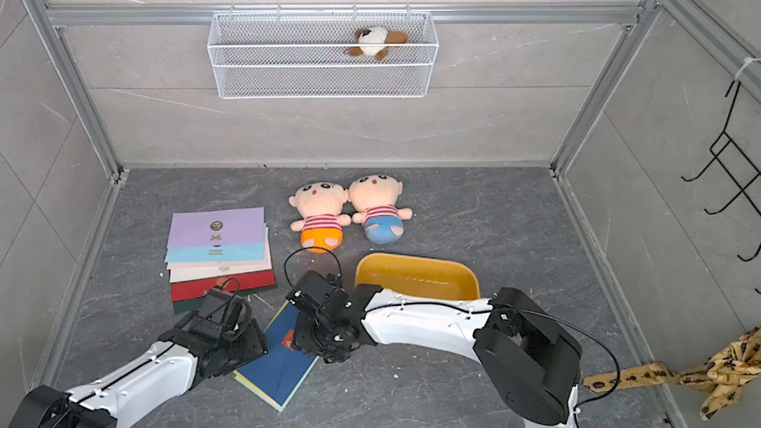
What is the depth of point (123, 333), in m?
0.943
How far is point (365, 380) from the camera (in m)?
0.876
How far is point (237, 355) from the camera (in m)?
0.779
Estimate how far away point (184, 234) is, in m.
1.089
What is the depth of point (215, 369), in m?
0.673
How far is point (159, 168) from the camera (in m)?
1.232
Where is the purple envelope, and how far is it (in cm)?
(227, 225), 110.4 cm
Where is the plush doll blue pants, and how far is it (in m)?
(375, 197), 1.067 m
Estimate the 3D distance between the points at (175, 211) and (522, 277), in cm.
81.2
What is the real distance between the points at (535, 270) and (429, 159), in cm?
39.1
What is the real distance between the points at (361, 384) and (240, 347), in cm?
24.9
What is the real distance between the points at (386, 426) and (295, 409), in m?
0.165
